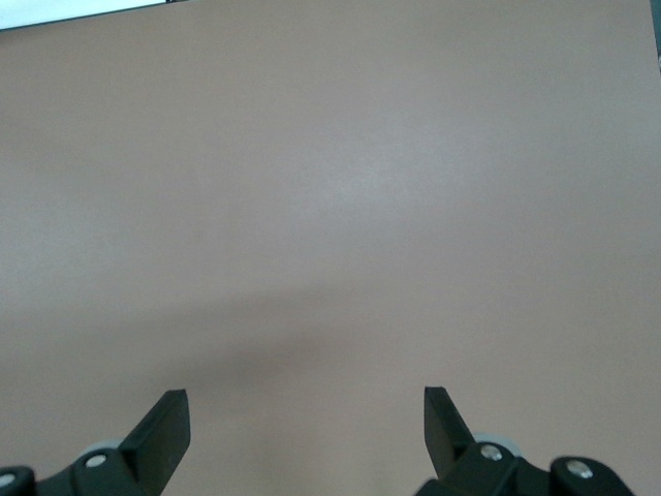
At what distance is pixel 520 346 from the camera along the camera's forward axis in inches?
25.87

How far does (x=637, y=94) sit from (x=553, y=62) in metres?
0.146

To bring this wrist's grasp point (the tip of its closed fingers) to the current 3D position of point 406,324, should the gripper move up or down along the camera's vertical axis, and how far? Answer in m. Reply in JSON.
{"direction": "down", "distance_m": 0.064}

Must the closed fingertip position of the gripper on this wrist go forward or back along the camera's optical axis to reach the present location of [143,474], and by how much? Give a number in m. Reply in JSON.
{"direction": "back", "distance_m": 0.045}

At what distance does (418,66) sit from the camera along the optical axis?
2.071ft

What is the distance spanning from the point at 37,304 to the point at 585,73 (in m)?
0.965

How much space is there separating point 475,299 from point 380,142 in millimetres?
298

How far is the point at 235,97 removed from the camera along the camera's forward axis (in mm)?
634

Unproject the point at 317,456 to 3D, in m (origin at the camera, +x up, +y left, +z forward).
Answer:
(-0.348, 0.026, 0.670)

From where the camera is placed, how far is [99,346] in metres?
0.658

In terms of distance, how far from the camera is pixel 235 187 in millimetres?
643

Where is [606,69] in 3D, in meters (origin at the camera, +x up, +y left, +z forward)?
(0.287, -0.437, 0.631)

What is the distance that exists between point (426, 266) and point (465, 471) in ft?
1.844

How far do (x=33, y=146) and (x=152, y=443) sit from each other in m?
0.710

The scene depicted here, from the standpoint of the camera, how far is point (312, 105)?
0.635 metres

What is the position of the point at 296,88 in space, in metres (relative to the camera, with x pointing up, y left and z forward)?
(0.256, 0.058, 0.633)

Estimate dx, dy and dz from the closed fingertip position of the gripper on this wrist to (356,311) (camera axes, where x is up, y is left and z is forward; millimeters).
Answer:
(-41, -49, 491)

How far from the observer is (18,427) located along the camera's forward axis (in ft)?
2.193

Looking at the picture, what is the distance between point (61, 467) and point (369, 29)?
885mm

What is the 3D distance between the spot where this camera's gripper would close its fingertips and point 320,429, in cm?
55.8

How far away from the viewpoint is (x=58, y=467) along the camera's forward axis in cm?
67.1

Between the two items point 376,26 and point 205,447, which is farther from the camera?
point 205,447

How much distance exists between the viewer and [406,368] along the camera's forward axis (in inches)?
25.99
